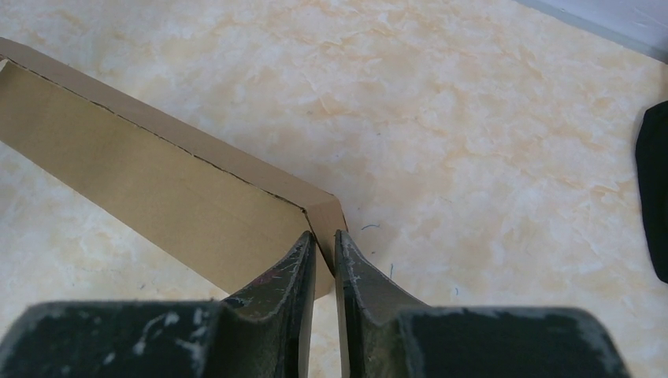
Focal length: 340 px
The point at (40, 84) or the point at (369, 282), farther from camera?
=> the point at (40, 84)
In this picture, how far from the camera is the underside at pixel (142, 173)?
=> 20.4cm
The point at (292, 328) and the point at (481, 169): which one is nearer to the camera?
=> the point at (292, 328)
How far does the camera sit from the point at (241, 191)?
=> 19.2cm
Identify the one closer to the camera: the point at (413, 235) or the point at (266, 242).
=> the point at (266, 242)
